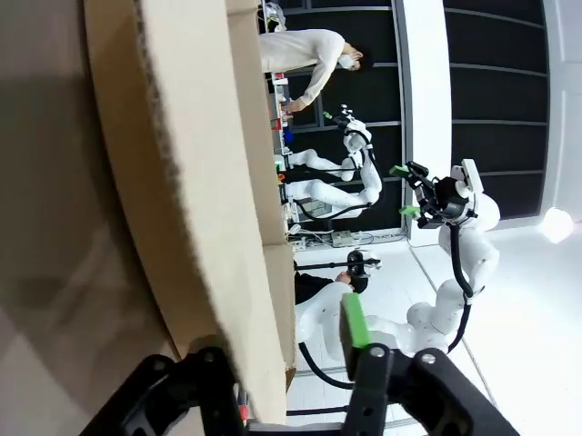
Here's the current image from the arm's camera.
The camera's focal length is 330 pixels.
nearest pick (the point at column 16, row 247, the point at column 410, row 143) - The point at column 16, row 247
more distant: the point at column 354, row 19 or the point at column 481, row 370 - The point at column 354, row 19
camera-to-point at column 524, row 292 distance - 3.40 meters
